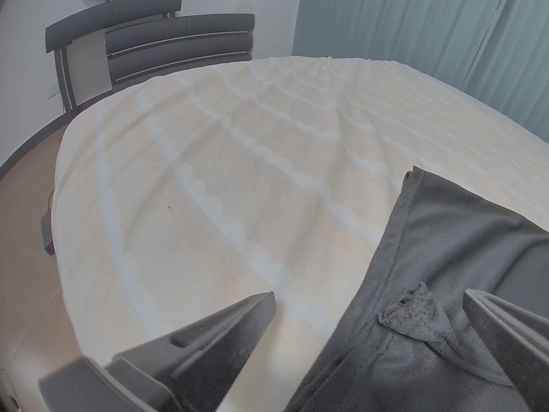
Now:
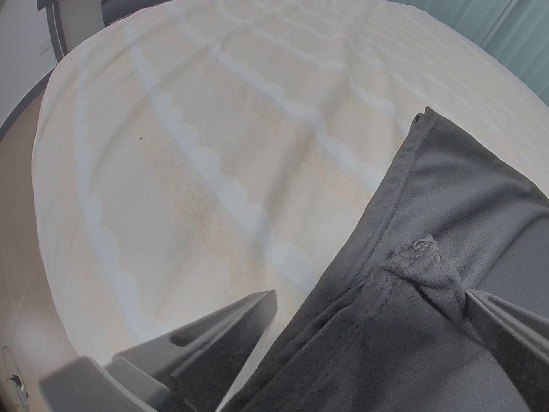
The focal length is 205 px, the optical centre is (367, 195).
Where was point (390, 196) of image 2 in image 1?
[390, 249]
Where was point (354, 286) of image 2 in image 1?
[366, 327]
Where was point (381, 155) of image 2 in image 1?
[379, 214]
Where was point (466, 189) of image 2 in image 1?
[456, 232]
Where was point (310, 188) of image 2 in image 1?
[322, 248]
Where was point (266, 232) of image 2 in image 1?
[289, 287]
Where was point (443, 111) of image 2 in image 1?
[430, 164]
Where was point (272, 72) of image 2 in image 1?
[279, 146]
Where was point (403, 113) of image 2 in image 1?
[395, 173]
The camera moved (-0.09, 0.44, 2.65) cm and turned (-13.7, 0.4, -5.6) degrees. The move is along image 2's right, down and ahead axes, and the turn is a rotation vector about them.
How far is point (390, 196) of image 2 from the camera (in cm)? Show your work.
Match in image 1: (390, 249)
Lens distortion: small
Without the rotation = (390, 249) rotated by (13.7, -0.4, 5.6) degrees = (385, 201)
Disparity in x = 385 - 390 = -5 px, too small to triangulate
Depth ≈ 13.2 cm
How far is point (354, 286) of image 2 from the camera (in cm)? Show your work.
Match in image 1: (366, 327)
Lens distortion: too large to triangulate
Depth ≈ 9.7 cm
